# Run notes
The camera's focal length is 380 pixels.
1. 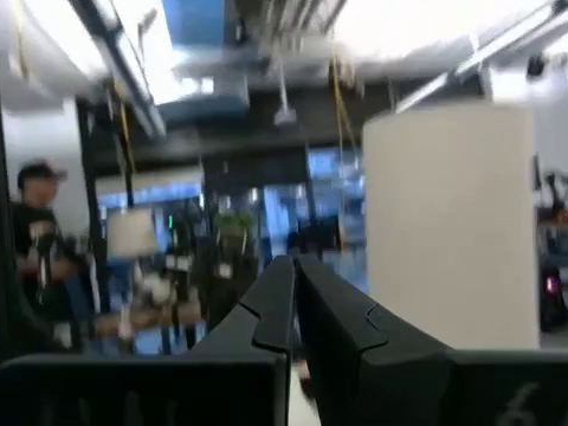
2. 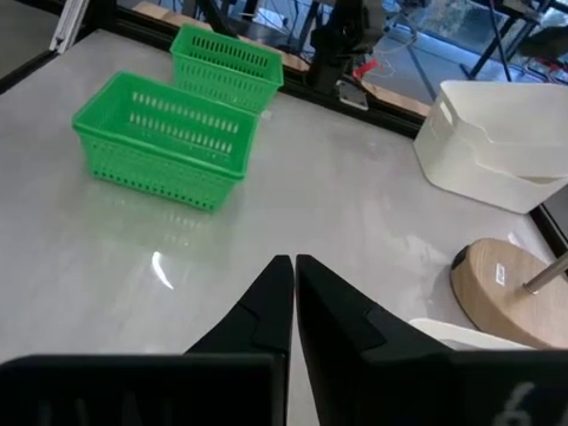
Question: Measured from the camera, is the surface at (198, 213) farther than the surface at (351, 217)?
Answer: no

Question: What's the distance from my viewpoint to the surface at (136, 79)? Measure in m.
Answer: In this image, the depth of the surface at (136, 79) is roughly 0.41 m.

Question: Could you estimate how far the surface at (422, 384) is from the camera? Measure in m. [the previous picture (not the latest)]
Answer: The depth of the surface at (422, 384) is 0.04 m.

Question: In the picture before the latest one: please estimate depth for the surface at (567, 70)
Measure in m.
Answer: Looking through the camera, the surface at (567, 70) is about 3.23 m away.

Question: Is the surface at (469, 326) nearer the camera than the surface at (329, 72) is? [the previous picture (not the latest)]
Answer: yes

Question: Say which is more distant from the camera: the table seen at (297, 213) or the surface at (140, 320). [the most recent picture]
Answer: Between the table seen at (297, 213) and the surface at (140, 320), the one lying at greater depth is the table seen at (297, 213).

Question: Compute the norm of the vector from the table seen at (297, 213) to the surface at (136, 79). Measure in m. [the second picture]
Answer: The surface at (136, 79) lies at a distance from the table seen at (297, 213) of about 0.23 m.

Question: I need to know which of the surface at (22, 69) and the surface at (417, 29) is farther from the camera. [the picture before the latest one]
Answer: Between the surface at (22, 69) and the surface at (417, 29), the more distant from the lens is the surface at (417, 29).

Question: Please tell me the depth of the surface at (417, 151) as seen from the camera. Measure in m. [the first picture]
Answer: Measured from the camera, the surface at (417, 151) is 0.33 m away.

